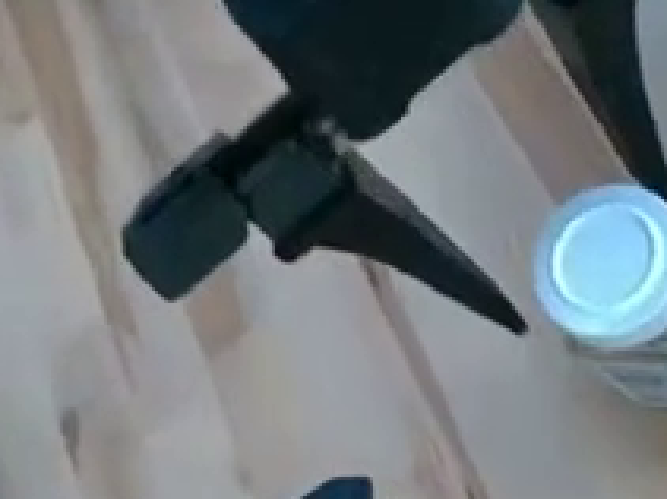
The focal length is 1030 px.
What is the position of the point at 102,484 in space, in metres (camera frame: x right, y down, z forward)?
(-0.106, 0.112, 0.500)

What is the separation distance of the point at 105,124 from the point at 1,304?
0.369ft

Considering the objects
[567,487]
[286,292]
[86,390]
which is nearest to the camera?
[567,487]

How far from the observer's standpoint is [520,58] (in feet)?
1.485

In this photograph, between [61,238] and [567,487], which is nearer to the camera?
[567,487]

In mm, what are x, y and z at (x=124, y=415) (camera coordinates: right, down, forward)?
(-97, 80, 508)

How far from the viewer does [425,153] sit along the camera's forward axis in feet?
1.519

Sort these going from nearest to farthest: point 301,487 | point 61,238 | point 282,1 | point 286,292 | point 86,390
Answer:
point 282,1
point 301,487
point 286,292
point 86,390
point 61,238

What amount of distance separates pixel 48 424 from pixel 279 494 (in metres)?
0.151

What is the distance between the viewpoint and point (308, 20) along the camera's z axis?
203mm

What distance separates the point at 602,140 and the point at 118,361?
0.260 metres

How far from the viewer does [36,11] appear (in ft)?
2.203

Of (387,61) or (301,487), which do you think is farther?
(301,487)

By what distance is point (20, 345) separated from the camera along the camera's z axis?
569 mm

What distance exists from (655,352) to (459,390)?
0.476 ft

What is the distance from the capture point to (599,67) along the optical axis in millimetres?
268

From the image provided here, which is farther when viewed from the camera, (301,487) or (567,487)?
(301,487)

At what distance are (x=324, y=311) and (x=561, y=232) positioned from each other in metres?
0.194

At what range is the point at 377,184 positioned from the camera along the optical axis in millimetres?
285

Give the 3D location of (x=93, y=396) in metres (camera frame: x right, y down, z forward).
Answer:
(-0.115, 0.073, 0.526)

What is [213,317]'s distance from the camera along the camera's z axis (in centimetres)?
49.9

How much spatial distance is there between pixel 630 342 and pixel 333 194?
0.088 metres

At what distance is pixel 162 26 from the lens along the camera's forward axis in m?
0.599
